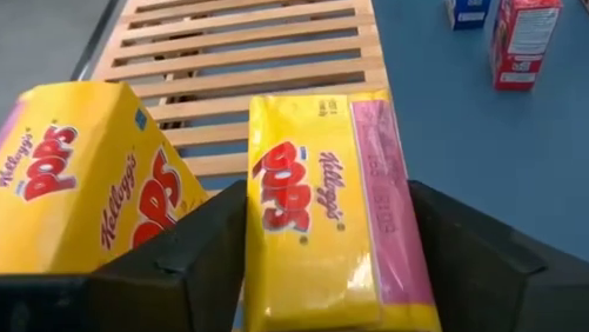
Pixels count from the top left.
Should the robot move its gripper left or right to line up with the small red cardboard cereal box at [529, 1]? Right
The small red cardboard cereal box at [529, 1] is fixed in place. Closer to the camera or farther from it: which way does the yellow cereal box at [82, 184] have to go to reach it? Farther
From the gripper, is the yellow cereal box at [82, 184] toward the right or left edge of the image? Left
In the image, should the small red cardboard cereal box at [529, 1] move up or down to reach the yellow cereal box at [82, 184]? Down
